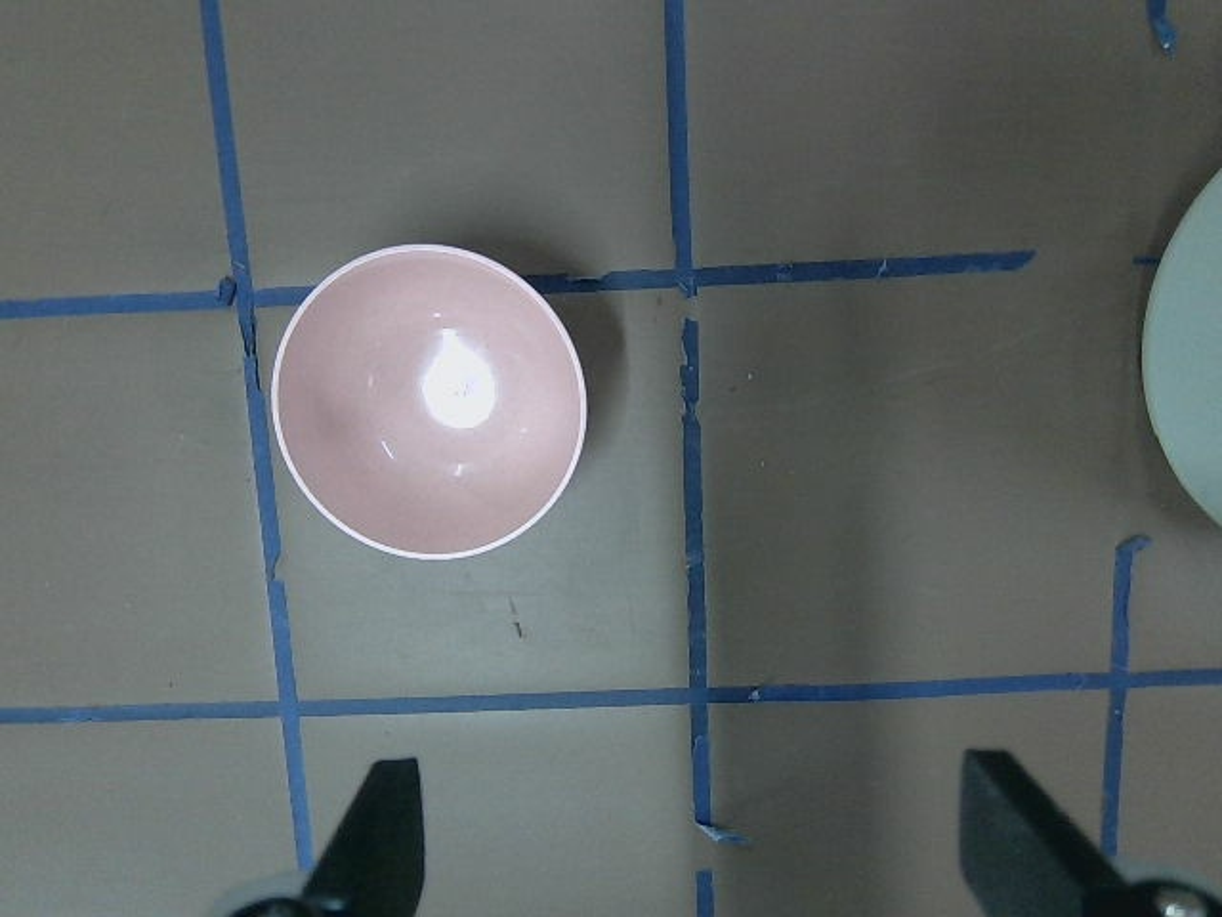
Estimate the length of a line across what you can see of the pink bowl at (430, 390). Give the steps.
True size ≈ 14.9 cm
Edges: (428, 245), (428, 558)
Apparent size = 558 - 245 = 313 px
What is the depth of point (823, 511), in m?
0.492
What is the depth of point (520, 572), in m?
0.503
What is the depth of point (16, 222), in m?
0.475
